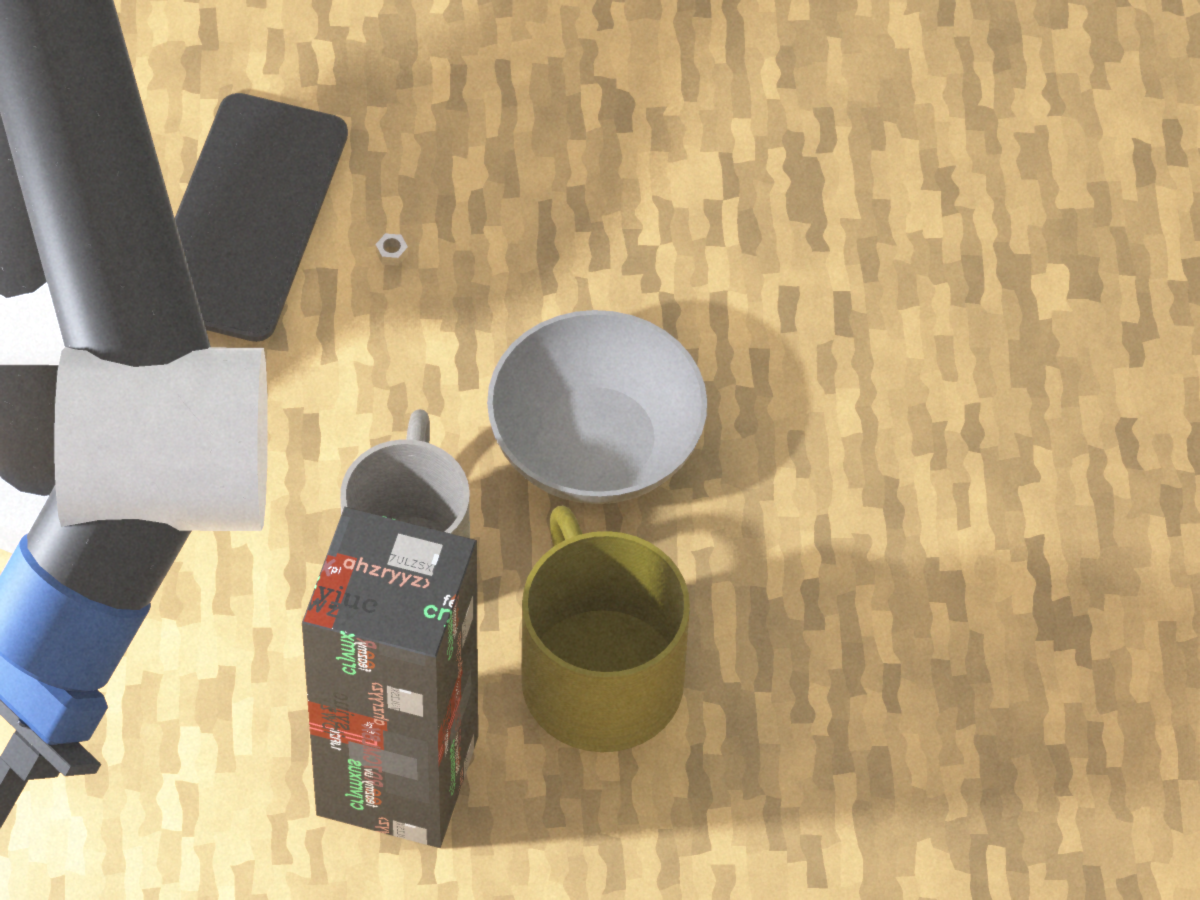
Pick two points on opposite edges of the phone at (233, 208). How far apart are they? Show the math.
Physical size ≈ 7.9 cm
Edge pixels: (185, 190), (309, 237)
Apparent size = √((309 - 185)² + (237 - 190)²) = 133 px
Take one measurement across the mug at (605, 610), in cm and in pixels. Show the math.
Physical size ≈ 12.0 cm
Edge pixels: (595, 751), (611, 532)
Apparent size = √((611 - 595)² + (751 - 532)²) = 220 px
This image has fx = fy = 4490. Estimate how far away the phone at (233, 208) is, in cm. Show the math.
Distance = focal length · physical size / apparent size = 4490 · 7.9 / 133 = 266.7 cm
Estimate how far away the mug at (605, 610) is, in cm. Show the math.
Distance = focal length · physical size / apparent size = 4490 · 12.0 / 220 = 244.9 cm
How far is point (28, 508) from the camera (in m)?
2.450
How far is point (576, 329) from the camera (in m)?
2.523
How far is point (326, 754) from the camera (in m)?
2.329
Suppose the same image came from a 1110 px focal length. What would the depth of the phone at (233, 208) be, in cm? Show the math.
Distance = focal length · physical size / apparent size = 1110 · 7.9 / 133 = 65.9 cm
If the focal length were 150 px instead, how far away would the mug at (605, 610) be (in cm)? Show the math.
Distance = focal length · physical size / apparent size = 150 · 12.0 / 220 = 8.2 cm
